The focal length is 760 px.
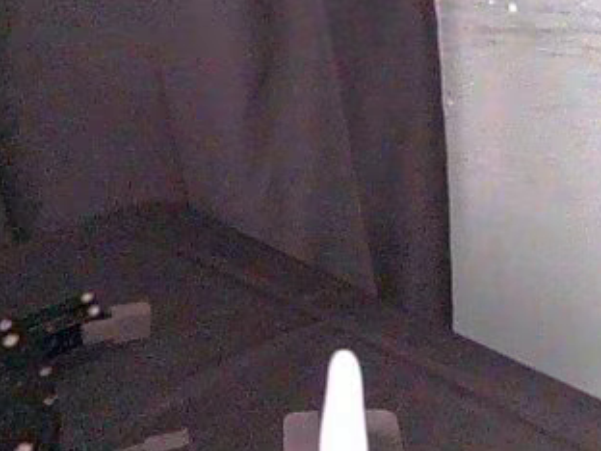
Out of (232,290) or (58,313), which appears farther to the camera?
(232,290)

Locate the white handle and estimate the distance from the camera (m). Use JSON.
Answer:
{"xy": [343, 432], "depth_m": 0.146}

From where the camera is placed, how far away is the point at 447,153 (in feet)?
2.979

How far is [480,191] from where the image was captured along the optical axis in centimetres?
89.1

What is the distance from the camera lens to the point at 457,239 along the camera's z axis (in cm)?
94.7

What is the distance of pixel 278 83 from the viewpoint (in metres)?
0.843

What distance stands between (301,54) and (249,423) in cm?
46.4

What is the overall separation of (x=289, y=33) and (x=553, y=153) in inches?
12.20

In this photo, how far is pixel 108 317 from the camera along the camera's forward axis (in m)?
0.383

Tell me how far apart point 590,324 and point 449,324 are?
19.5 centimetres

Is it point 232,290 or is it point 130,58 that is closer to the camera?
point 232,290

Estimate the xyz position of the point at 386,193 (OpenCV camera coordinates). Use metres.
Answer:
(0.101, -0.039, 0.901)

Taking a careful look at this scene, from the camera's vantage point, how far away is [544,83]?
2.545 feet

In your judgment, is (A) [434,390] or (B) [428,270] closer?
(A) [434,390]

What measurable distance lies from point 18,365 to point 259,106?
540mm

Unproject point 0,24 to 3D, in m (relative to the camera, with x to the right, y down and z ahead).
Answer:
(-0.286, -0.193, 0.704)

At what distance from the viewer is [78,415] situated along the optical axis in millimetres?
530

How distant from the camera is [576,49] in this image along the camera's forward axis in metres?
0.734
